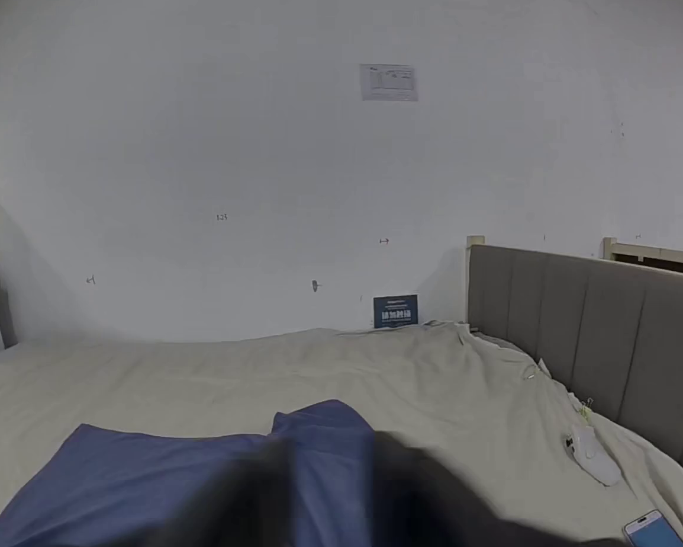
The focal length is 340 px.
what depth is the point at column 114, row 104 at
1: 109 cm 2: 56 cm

1

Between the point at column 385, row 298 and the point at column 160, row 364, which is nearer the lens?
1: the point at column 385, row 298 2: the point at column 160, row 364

2

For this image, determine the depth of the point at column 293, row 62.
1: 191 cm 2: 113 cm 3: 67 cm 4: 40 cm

2

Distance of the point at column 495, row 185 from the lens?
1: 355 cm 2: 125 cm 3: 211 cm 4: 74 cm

2

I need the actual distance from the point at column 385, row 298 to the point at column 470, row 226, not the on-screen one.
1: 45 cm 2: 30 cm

1

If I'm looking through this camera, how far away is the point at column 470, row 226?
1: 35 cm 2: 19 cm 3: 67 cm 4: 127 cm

4

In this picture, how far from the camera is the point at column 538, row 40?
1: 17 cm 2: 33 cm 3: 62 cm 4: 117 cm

4

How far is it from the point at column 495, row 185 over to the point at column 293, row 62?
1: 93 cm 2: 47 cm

1

